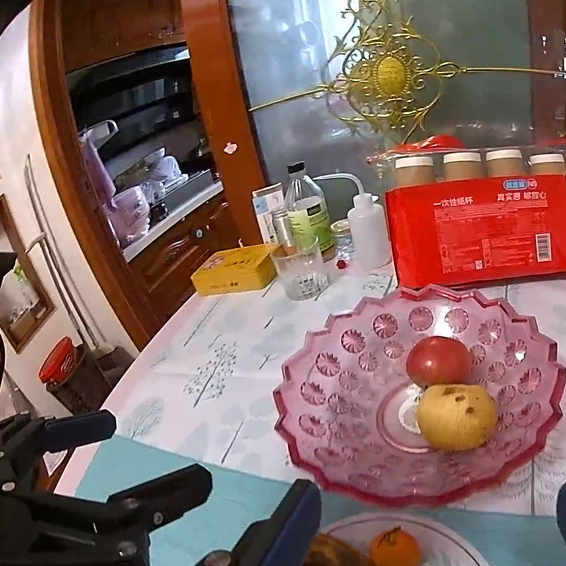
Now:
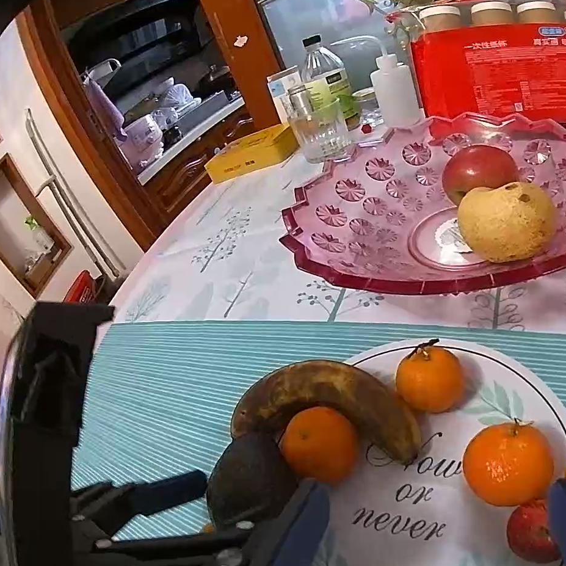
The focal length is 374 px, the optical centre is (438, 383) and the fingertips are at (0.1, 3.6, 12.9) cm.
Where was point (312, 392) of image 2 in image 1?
[310, 558]
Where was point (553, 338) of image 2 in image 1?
[488, 515]
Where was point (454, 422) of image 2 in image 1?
out of view
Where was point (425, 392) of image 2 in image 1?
[392, 564]
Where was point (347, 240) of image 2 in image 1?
[327, 420]
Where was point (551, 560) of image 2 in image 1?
out of view
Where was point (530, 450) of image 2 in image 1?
out of view
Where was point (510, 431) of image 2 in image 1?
out of view
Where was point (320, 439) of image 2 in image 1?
out of view
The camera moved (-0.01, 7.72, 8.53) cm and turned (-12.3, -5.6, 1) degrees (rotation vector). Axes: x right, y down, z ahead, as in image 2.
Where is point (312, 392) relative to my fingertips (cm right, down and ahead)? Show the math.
Same point in image 1: (310, 558)
Lens distortion: too large to triangulate
Estimated depth ≈ 22.0 cm
Right of the camera ≈ -7.7 cm
Down from the camera ≈ 0.5 cm
Offset = (right, down, depth) - fingertips = (-7.7, 0.5, 22.0) - (0.1, 3.6, 12.9) = (-7.8, -3.1, 9.1) cm
Is that point where the fingertips would close? no
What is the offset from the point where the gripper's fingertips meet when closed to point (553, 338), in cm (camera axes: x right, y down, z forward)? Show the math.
Same point in image 1: (488, 515)
Lens distortion: too large to triangulate
Estimated depth ≈ 24.3 cm
Right of the camera ≈ 7.7 cm
Down from the camera ≈ -3.0 cm
Offset = (right, down, depth) - fingertips = (7.7, -3.0, 24.3) - (0.1, 3.6, 12.9) = (7.6, -6.6, 11.4) cm
Is that point where the fingertips would close? no
